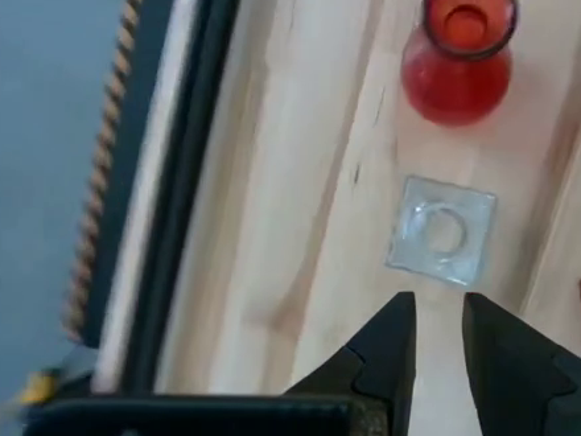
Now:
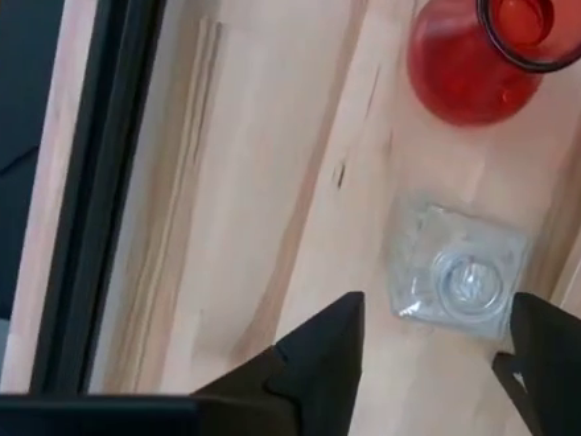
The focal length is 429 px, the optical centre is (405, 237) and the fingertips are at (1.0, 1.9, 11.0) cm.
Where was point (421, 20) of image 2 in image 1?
[408, 45]
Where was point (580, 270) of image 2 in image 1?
[554, 236]
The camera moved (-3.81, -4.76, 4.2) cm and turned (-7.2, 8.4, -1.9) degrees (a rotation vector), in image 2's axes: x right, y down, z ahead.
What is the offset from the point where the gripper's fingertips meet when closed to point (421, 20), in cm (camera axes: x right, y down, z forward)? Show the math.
In image 1: (408, 45)
Lens distortion: small
Corrected for the turn = (408, 45) rotated by (7.2, -8.4, 1.9) degrees = (351, -27)
Disparity in x = 351 - 421 = -70 px
Pixels from centre = 351 - 405 = -54 px
Depth = (focal length * move right - pixels from centre * move ahead) / disparity = (429 * (-3.81) - (-54) * 4.2) / (-70) = (-1634.49 - (-226.8)) / (-70) = -1407.69 / (-70) = 20.1 cm
Right of the camera = (x - centre x) * depth / focal length = (421 - 405) * 20.1 / 429 = 0.7 cm
Down from the camera = (y - centre y) * depth / focal length = (20 - 237) * 20.1 / 429 = -10.2 cm
From the fingertips = (right, down, depth) - fingertips = (0.7, -10.2, 20.1) - (1.0, 1.9, 11.0) = (-0.3, -12.1, 9.1) cm
Between the fingers? no
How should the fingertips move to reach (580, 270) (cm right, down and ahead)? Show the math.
In image 1: (554, 236)
Lens distortion: small
Corrected for the turn = (554, 236) rotated by (7.2, -8.4, 1.9) degrees = (488, 187)
Disparity in x = 488 - 580 = -92 px
Pixels from centre = 488 - 405 = 83 px
Depth = (focal length * move right - pixels from centre * move ahead) / disparity = (429 * (-3.81) - 83 * 4.2) / (-92) = (-1634.49 - 348.6) / (-92) = -1983.09 / (-92) = 21.6 cm
Right of the camera = (x - centre x) * depth / focal length = (580 - 405) * 21.6 / 429 = 8.8 cm
Down from the camera = (y - centre y) * depth / focal length = (270 - 237) * 21.6 / 429 = 1.7 cm
From the fingertips = (right, down, depth) - fingertips = (8.8, 1.7, 21.6) - (1.0, 1.9, 11.0) = (7.8, -0.2, 10.6) cm
Between the fingers? no
